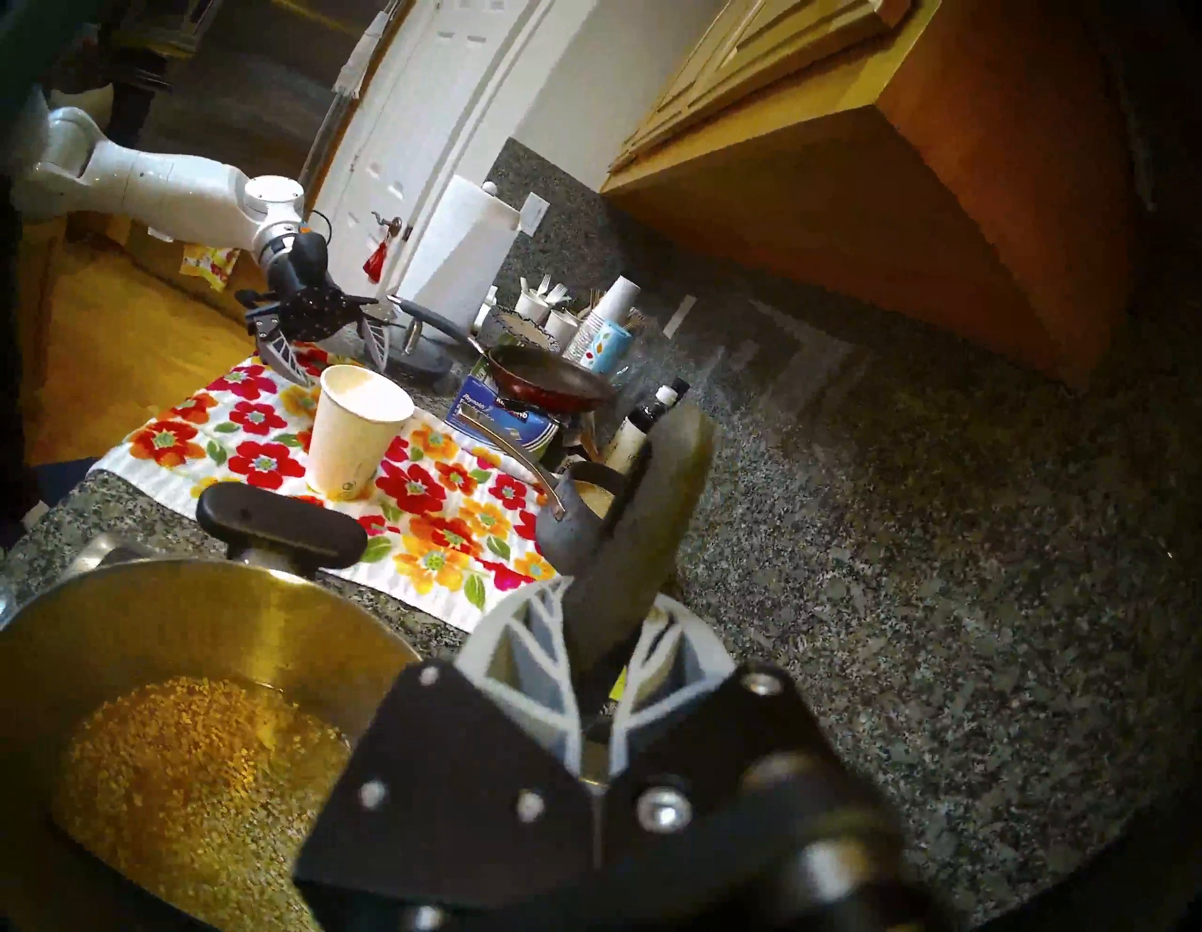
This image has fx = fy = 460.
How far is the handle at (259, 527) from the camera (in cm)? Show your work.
Actual size ≈ 8.1 cm
Edge pixels: (196, 510), (361, 556)
Size in pixels = √((361 − 196)² + (556 − 510)²) = 171 px
Depth = focal length × actual size / size in pixels = 460 × 8.1 / 171 = 21.8 cm
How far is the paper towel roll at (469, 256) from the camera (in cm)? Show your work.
Actual size ≈ 15.1 cm
Edge pixels: (424, 234), (498, 271)
Size in pixels = √((498 − 424)² + (271 − 234)²) = 83 px
Depth = focal length × actual size / size in pixels = 460 × 15.1 / 83 = 83.7 cm
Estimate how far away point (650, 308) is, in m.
1.345
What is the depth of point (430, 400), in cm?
66.5
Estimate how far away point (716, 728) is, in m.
0.065
